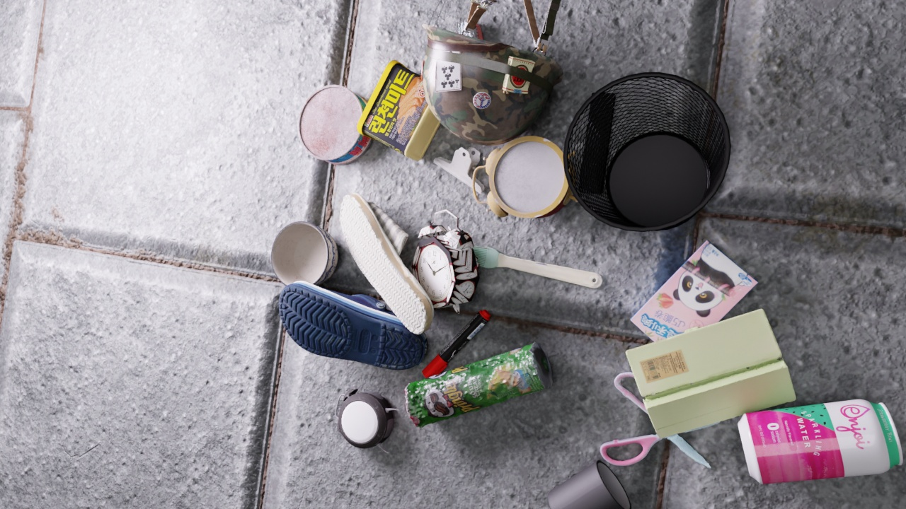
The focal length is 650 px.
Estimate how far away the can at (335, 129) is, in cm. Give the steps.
Opposite edges: (335, 85), (335, 164)
Actual size parallel to the image plane ≈ 13.7 cm
Size in pixels = 164 - 85 = 79 px
Depth = focal length × actual size / size in pixels = 650 × 13.7 / 79 = 112.7 cm
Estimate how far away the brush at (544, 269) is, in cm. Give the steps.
Opposite edges: (476, 256), (602, 279)
Actual size parallel to the image plane ≈ 19.8 cm
Size in pixels = √((602 - 476)² + (279 - 256)²) = 128 px
Depth = focal length × actual size / size in pixels = 650 × 19.8 / 128 = 100.5 cm
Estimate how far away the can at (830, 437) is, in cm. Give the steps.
Opposite edges: (743, 451), (898, 432)
Actual size parallel to the image plane ≈ 19.4 cm
Size in pixels = √((898 - 743)² + (451 - 432)²) = 156 px
Depth = focal length × actual size / size in pixels = 650 × 19.4 / 156 = 80.8 cm
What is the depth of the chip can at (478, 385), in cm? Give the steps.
Opposite edges: (405, 408), (550, 361)
Actual size parallel to the image plane ≈ 23.0 cm
Size in pixels = √((550 - 405)² + (408 - 361)²) = 152 px
Depth = focal length × actual size / size in pixels = 650 × 23.0 / 152 = 98.4 cm
